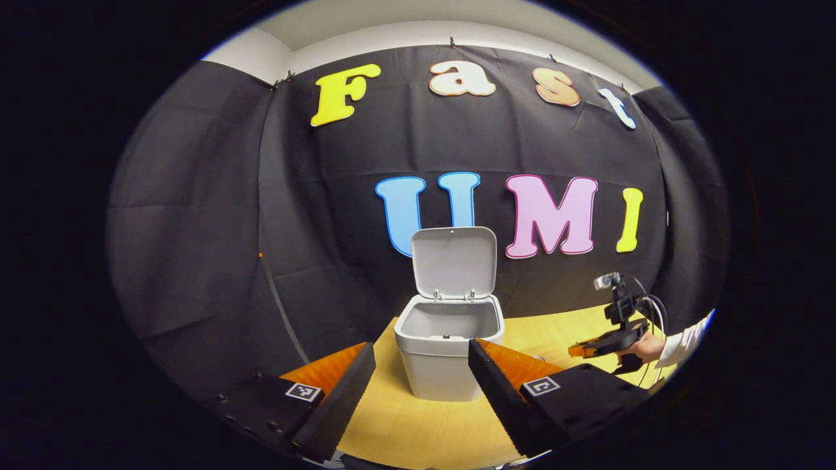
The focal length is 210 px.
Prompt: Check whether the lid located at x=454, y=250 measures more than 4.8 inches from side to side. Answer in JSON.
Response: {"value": true}

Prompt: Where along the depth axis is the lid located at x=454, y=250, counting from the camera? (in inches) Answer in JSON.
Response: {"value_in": 18.3}

